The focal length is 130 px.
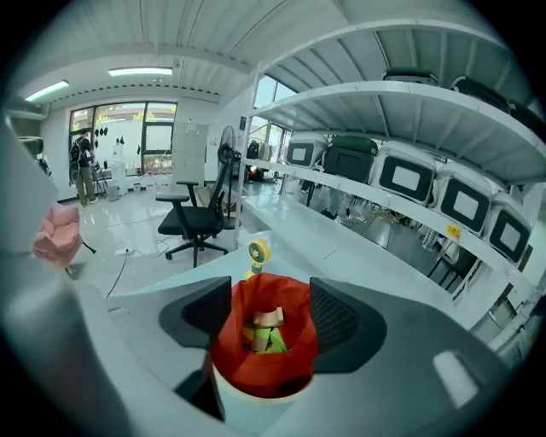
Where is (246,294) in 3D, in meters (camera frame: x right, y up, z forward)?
(-0.041, -0.128, 0.183)

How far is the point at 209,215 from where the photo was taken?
1029 millimetres

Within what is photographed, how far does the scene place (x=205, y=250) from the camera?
133.1 cm

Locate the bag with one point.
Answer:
(256, 367)

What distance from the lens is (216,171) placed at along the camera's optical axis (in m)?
3.57

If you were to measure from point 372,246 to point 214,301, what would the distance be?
3.547ft

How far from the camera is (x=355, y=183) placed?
0.43m

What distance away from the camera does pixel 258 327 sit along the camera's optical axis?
8.37 inches

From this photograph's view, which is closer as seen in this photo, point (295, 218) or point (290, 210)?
point (295, 218)

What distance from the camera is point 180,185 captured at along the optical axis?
117.78 inches

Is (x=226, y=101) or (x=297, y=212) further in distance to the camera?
(x=226, y=101)

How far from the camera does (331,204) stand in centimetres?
223.3

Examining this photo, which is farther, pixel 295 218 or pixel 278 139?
pixel 278 139

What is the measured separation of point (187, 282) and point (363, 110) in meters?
1.11

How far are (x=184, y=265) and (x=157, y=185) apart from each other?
2854mm

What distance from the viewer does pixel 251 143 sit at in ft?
13.44

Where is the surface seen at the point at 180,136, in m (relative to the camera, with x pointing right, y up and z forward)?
(-2.319, 2.013, 2.540)

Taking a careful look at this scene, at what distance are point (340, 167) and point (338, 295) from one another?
71.4 centimetres
